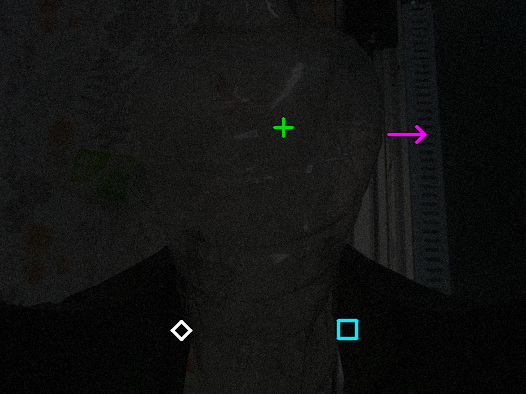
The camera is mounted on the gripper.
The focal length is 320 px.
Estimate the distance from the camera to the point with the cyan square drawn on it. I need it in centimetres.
I'd say 9.9 cm.
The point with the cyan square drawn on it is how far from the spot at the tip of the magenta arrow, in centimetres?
They're about 37.7 cm apart.
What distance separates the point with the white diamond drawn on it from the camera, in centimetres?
Its depth is about 10.9 cm.
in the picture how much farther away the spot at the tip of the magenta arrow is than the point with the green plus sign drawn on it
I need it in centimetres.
33.1 cm behind.
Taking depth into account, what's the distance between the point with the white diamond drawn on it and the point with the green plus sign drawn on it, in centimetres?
Just about 7.7 cm.
